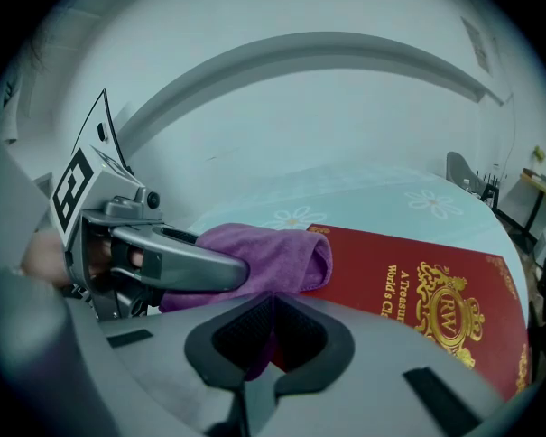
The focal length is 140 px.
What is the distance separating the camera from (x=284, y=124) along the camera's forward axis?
66.0 centimetres

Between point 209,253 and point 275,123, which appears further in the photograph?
point 275,123

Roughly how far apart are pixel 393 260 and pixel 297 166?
75.6 cm

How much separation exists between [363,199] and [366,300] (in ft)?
0.970

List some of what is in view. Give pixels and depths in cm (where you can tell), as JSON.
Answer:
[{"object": "book", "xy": [430, 290]}, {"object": "cloth", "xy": [281, 252], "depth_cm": 11.1}]

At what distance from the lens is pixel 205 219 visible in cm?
51.8

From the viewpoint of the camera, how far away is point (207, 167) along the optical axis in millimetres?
797

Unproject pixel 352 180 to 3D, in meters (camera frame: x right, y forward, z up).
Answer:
(0.291, 0.448, 0.142)

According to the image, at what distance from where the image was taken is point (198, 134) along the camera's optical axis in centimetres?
69.3

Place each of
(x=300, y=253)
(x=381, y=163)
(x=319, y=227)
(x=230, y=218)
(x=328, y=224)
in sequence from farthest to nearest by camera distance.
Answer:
(x=381, y=163) → (x=230, y=218) → (x=328, y=224) → (x=319, y=227) → (x=300, y=253)

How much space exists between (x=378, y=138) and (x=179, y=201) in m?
1.447

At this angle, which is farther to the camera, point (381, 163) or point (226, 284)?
point (381, 163)

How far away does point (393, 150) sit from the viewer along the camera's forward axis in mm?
660

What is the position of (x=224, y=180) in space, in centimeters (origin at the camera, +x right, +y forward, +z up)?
(-31.4, 83.6, 24.8)

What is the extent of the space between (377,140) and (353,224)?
801mm

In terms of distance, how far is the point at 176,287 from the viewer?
73 mm

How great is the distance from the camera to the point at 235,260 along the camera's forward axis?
0.315ft

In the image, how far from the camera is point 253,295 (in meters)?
0.096
